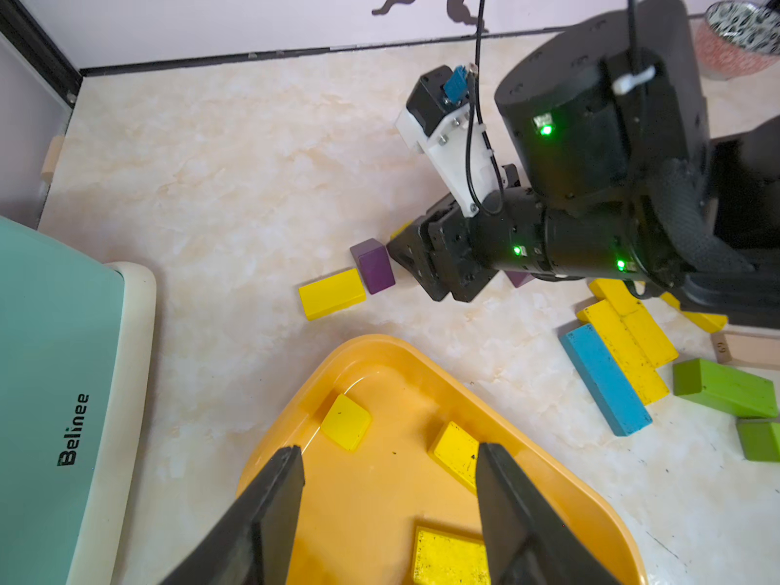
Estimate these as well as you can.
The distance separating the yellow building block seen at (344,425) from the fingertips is 17.2 cm.
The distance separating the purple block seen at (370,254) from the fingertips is 23.9 cm.
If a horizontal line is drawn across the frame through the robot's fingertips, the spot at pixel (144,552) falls below it.
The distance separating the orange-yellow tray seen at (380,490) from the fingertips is 20.0 cm.
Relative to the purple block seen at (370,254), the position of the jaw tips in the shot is lower.
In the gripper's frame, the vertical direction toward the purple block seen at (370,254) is down.
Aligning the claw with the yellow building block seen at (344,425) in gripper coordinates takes 3.2 cm to the left and 12.1 cm down.
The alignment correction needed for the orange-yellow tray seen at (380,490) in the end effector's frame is 0.4 cm to the left and 17.2 cm down.
